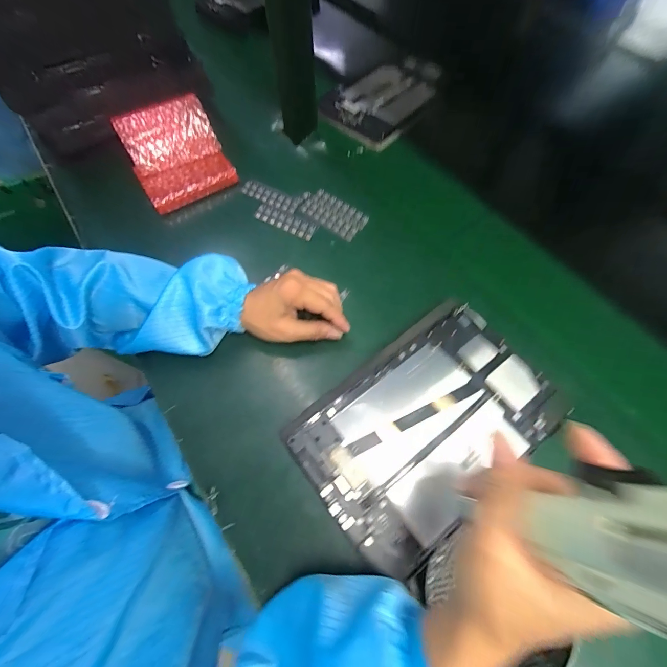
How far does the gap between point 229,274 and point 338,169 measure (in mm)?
279

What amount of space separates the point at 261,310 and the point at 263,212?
19.6 cm

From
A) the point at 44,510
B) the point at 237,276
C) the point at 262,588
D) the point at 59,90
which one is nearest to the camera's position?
the point at 44,510

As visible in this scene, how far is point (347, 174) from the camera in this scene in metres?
0.517

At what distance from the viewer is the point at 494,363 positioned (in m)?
0.331

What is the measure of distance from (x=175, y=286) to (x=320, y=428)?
20.6 centimetres

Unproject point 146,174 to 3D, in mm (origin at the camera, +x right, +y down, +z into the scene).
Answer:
(-268, -228, 464)

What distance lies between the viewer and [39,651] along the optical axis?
0.173 m

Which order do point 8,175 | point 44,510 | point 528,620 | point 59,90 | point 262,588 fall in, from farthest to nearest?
1. point 8,175
2. point 59,90
3. point 262,588
4. point 44,510
5. point 528,620

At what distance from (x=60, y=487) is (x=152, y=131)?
0.461 m

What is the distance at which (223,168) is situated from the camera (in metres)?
0.474

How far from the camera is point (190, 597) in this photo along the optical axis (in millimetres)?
289

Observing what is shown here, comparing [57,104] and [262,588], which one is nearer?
[262,588]

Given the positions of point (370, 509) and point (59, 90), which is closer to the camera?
point (370, 509)

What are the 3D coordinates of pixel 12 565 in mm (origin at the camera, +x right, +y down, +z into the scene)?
(-178, 129, 179)

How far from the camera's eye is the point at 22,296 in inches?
11.51

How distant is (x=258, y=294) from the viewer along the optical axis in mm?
339

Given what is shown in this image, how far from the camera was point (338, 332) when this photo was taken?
0.351 meters

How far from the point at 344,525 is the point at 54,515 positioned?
0.675 ft

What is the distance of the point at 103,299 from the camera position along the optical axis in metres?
0.341

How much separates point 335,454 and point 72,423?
9.12 inches

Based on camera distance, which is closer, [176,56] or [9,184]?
[176,56]

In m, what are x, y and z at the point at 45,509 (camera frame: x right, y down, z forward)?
(-0.184, 0.112, 0.207)
